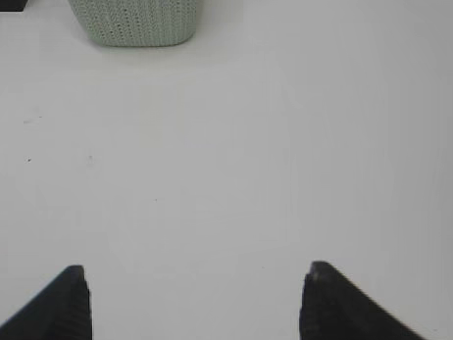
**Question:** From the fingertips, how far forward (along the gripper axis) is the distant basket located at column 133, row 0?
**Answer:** about 40.3 centimeters

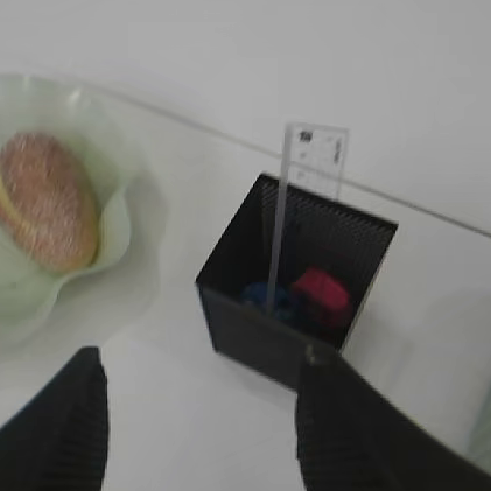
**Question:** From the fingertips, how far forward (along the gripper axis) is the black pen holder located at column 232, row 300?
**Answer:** about 12.6 centimeters

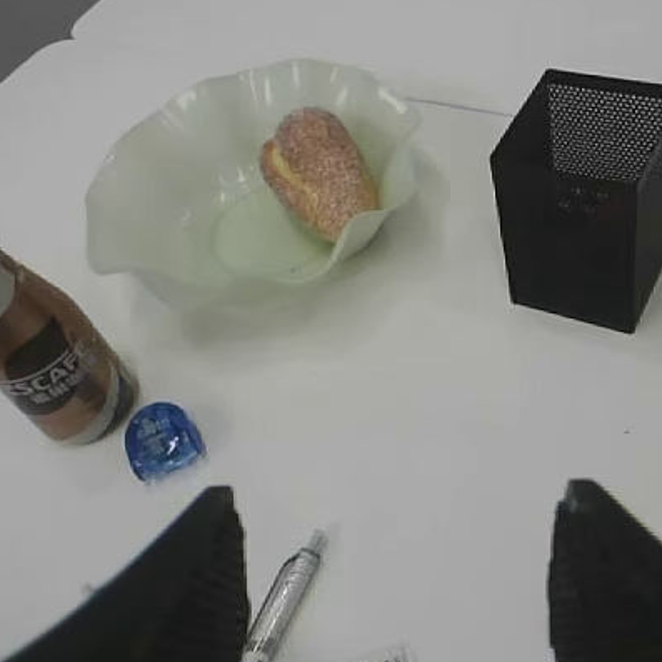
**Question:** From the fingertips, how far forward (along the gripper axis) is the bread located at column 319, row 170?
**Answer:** about 39.0 centimeters

